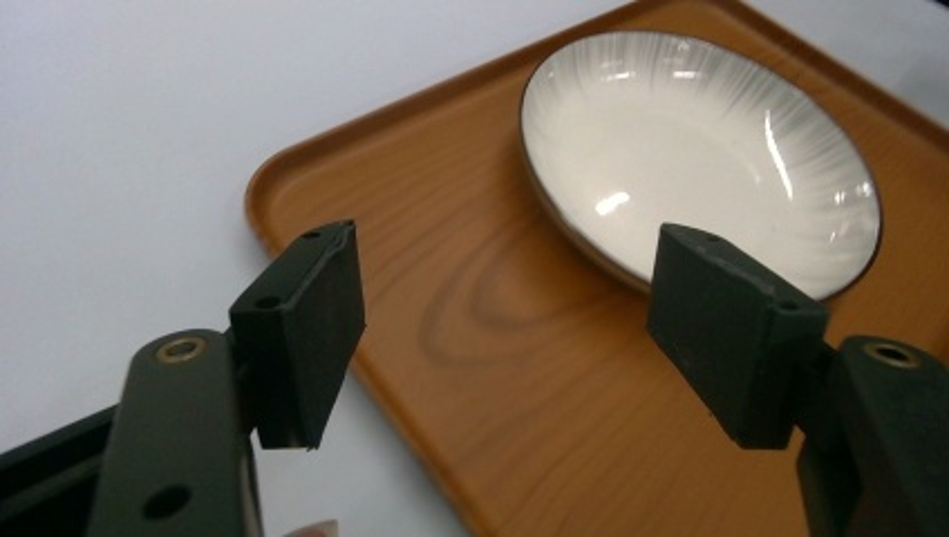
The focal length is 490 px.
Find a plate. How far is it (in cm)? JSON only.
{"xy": [674, 137], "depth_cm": 28.1}
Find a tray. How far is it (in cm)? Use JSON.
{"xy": [558, 428], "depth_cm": 19.0}
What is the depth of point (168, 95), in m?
0.252
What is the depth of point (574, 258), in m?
0.233
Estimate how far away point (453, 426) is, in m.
0.184
